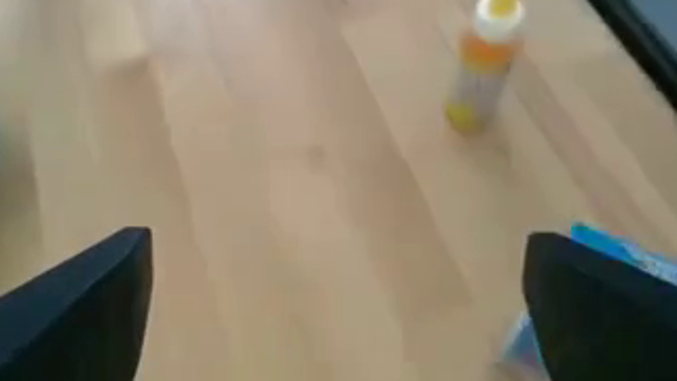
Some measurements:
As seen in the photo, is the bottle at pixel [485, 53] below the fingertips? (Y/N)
N
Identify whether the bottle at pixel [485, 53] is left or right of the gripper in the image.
Right
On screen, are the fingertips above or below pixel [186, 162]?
Below
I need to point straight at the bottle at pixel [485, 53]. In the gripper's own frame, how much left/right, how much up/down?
Right by 11.3 centimetres, then down by 3.4 centimetres
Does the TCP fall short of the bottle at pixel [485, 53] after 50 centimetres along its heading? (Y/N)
N
